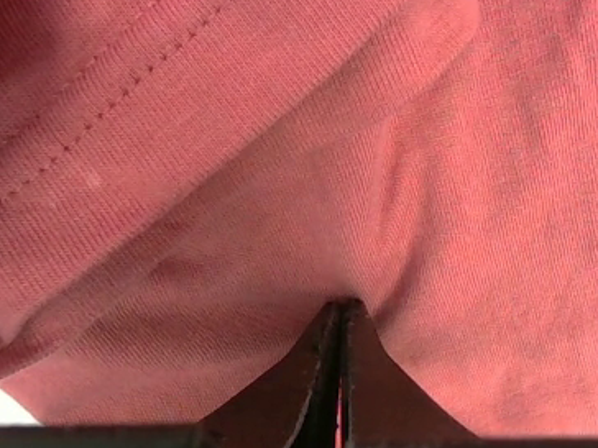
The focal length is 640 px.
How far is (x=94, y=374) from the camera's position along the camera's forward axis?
0.14 metres

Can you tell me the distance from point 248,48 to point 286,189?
0.120 ft

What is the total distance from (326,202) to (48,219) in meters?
0.05

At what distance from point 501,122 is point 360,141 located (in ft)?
0.09

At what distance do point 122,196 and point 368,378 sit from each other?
1.86 inches

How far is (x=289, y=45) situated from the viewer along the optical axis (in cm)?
9.2

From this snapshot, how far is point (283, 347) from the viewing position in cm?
14.1

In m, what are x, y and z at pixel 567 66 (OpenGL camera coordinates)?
(0.050, 0.029, -0.114)

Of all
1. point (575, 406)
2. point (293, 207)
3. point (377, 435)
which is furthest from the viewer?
point (575, 406)

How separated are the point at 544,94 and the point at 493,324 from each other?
5.5cm

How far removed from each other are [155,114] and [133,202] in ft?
0.05

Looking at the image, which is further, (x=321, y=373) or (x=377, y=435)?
(x=321, y=373)

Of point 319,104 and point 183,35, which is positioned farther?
point 319,104

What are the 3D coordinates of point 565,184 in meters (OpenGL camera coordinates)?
(0.055, 0.008, -0.127)

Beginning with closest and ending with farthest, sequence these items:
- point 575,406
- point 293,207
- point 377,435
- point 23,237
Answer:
point 377,435 → point 23,237 → point 293,207 → point 575,406

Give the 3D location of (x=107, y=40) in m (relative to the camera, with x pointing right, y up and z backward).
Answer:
(-0.026, 0.025, -0.091)

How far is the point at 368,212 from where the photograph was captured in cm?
12.6

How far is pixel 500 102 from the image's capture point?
11.8cm

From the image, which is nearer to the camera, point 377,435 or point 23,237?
point 377,435

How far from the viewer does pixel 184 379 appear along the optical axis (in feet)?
0.47

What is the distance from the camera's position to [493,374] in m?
0.15

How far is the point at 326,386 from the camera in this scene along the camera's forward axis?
0.10 m

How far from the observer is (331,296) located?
13.7cm
